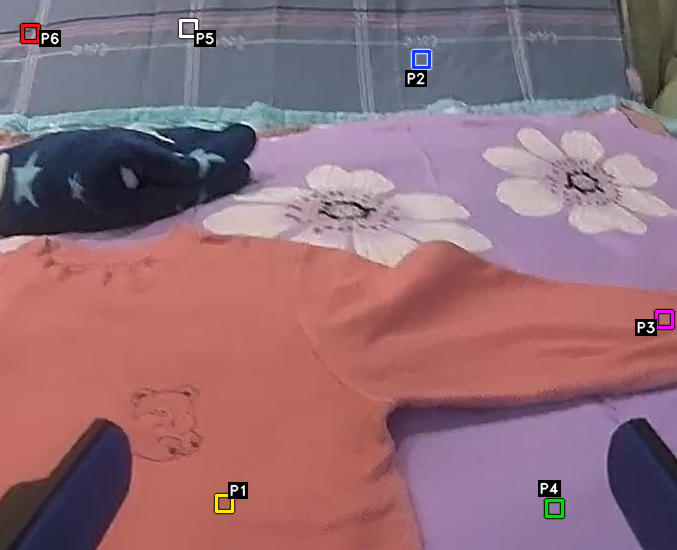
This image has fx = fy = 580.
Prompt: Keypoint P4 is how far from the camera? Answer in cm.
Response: approx. 25 cm

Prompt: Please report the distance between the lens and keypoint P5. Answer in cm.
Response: approx. 97 cm

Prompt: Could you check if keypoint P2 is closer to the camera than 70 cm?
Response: nope

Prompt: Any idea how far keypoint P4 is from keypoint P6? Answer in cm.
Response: approx. 111 cm

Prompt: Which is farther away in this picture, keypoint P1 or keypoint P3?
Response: keypoint P3

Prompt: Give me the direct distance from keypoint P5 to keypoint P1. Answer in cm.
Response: approx. 92 cm

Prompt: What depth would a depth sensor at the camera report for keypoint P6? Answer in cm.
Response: approx. 92 cm

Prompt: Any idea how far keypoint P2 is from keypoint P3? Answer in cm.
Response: approx. 83 cm

